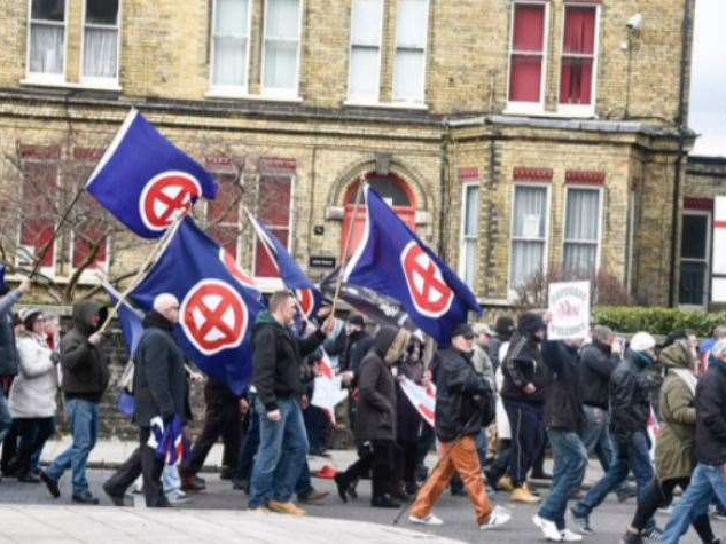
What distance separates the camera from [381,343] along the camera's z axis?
2119 centimetres

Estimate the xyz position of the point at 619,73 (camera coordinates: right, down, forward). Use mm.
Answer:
(4910, -3793, 42923)

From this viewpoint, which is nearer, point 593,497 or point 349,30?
point 593,497

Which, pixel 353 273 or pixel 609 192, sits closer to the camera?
pixel 353 273

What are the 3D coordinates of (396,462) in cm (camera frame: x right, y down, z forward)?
(32, 184, 2172)

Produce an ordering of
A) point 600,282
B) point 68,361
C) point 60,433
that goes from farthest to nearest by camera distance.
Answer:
1. point 600,282
2. point 60,433
3. point 68,361

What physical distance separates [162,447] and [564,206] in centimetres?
2388

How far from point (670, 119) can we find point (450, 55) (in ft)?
14.5

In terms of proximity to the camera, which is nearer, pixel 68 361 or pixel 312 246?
pixel 68 361

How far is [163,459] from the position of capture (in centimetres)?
1914

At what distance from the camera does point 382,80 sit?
42970mm

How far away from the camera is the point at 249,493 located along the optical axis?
2087 centimetres

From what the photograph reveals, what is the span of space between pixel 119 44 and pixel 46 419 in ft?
71.6

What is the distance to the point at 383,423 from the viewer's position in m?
20.9

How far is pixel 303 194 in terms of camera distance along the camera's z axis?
42496 millimetres

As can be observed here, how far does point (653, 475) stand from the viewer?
63.9 ft

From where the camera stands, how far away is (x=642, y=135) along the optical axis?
42330mm

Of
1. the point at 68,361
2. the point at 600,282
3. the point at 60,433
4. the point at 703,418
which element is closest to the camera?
the point at 703,418

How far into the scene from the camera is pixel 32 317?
21661 mm

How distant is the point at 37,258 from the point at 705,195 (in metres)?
20.1

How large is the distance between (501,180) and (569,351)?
22.2m

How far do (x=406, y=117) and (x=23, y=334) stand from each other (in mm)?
21943

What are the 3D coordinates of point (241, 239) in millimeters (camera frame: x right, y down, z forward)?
(-2286, -604, 42211)
